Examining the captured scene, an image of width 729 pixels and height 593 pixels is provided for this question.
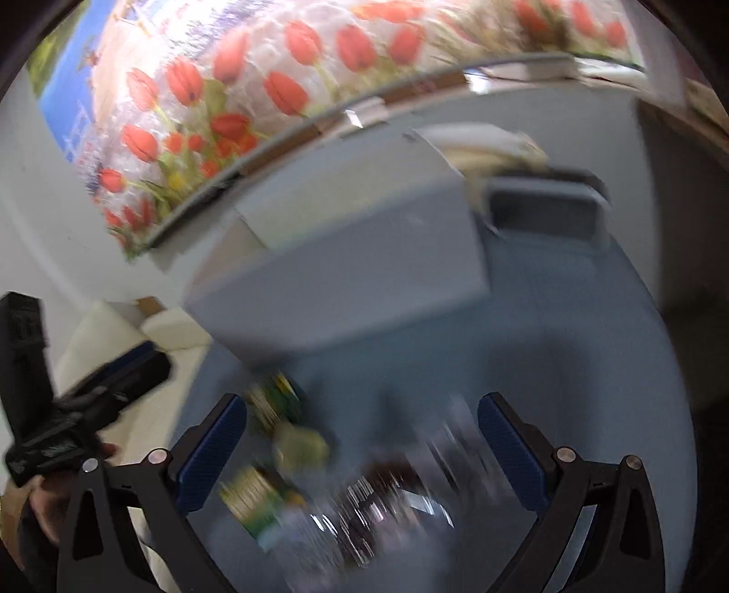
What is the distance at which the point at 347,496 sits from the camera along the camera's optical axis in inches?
6.66

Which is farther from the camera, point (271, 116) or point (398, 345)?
point (271, 116)

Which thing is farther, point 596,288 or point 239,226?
point 239,226

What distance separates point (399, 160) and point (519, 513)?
391 mm

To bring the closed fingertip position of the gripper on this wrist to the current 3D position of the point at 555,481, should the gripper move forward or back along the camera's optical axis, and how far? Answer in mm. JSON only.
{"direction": "back", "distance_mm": 76}

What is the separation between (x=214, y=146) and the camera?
440 mm

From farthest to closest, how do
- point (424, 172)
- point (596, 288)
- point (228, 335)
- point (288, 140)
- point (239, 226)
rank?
point (288, 140) > point (239, 226) > point (424, 172) > point (228, 335) > point (596, 288)

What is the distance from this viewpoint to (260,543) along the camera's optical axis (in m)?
0.163

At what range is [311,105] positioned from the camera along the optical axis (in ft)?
1.264

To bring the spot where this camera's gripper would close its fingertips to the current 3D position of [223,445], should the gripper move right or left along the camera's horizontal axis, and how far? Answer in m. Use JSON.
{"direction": "left", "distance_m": 0.049}

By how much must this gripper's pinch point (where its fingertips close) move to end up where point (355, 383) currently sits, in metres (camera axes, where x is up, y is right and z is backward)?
(-0.023, -0.005, -0.108)

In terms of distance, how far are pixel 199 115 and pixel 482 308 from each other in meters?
0.599

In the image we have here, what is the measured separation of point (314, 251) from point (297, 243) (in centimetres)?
1.4

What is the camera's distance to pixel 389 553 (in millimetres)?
131

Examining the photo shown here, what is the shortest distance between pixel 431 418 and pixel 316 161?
1.626ft

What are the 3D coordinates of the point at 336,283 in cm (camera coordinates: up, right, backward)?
(2.6, -1.9, -22.7)

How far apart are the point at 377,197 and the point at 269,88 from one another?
0.300m

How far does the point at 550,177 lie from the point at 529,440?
24.8cm

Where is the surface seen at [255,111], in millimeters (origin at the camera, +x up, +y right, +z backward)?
(375, -191, -390)

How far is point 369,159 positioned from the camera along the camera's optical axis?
33.1 cm

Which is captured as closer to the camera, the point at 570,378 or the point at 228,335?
the point at 570,378

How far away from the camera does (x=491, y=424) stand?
0.303 feet

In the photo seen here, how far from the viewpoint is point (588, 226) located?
18.8cm

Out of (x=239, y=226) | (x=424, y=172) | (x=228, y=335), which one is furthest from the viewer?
(x=239, y=226)

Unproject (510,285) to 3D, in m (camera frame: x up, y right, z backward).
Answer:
(0.027, 0.138, -0.228)

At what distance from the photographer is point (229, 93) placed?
0.355 meters

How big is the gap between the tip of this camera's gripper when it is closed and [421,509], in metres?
0.096
